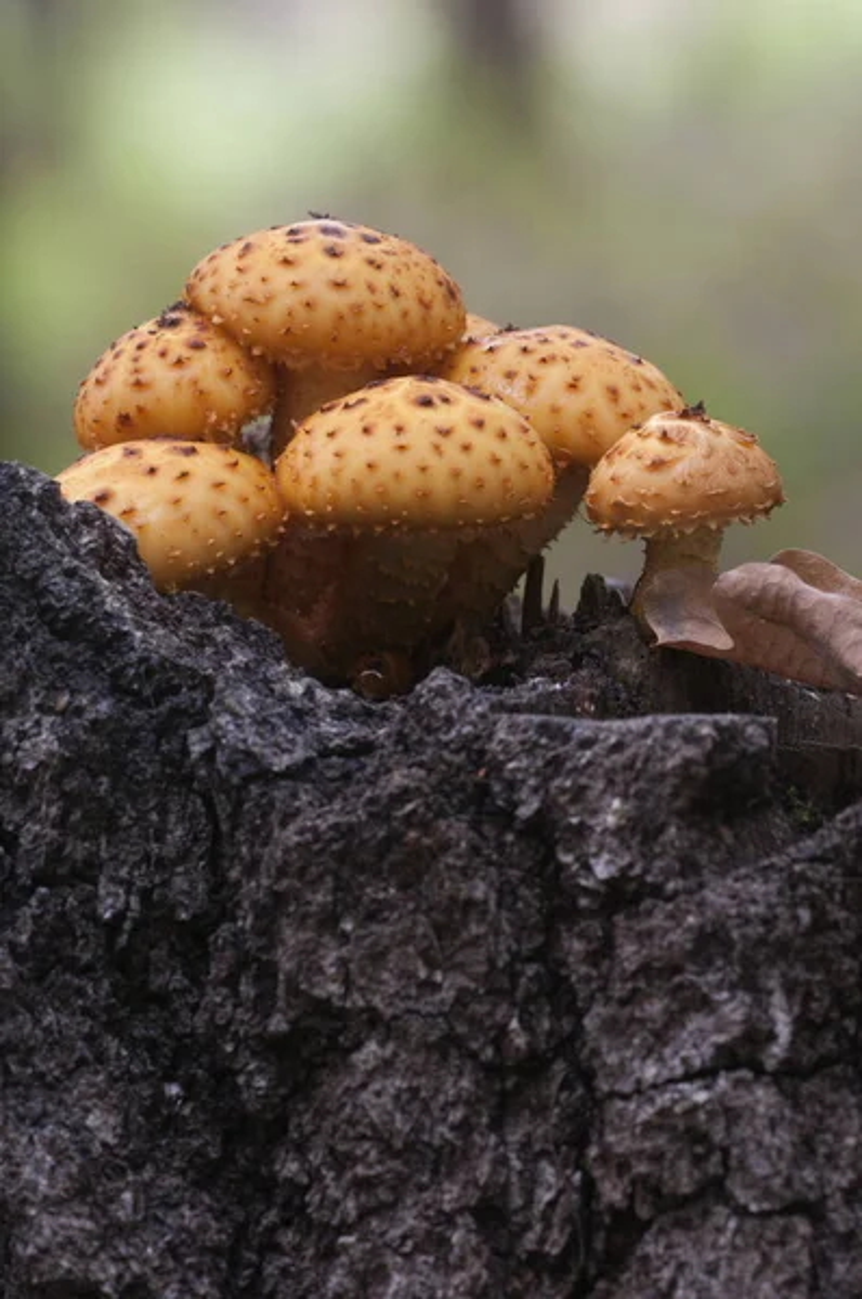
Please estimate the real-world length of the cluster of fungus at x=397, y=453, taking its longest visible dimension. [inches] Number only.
5.9
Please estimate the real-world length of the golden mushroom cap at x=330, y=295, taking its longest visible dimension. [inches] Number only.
2.3
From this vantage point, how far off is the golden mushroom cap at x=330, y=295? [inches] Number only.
17.0
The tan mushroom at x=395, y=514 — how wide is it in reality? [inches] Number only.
2.6
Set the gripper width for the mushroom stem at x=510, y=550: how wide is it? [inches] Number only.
0.5
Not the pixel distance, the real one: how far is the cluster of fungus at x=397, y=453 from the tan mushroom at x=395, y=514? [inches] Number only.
0.5
